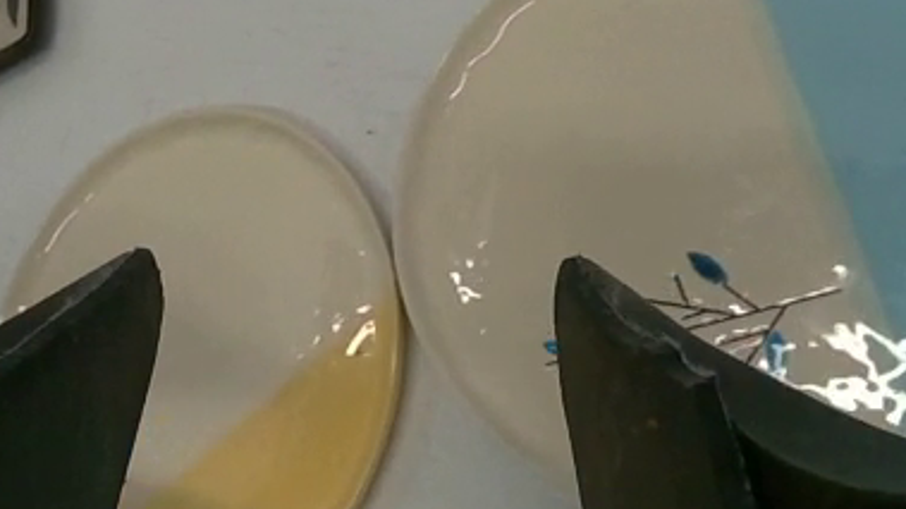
Q: Tell me how much farther the gripper must advance to line up with the yellow plate seen at column 276, row 390.
A: 8.3 centimeters
Q: Left or right of the gripper: the yellow plate seen at column 276, row 390?
A: left
